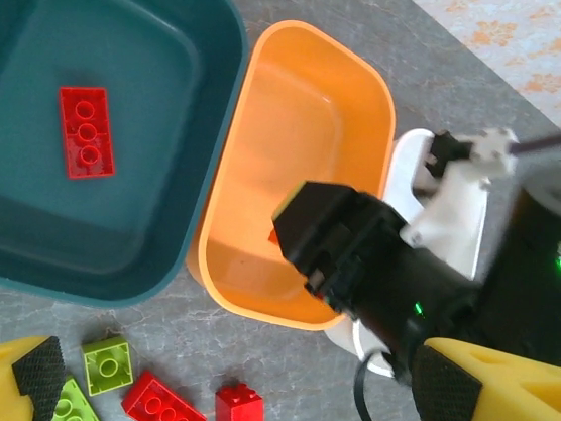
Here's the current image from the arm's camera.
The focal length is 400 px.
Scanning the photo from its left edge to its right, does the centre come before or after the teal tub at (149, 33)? after
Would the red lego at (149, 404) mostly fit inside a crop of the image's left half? yes
